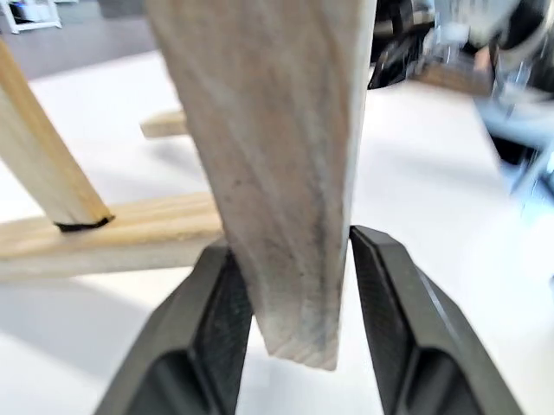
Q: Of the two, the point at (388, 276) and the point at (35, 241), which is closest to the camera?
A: point at (388, 276)
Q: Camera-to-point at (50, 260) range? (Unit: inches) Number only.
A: 4.2
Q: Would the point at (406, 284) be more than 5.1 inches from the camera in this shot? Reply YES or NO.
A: NO
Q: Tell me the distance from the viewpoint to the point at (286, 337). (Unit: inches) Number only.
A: 3.9
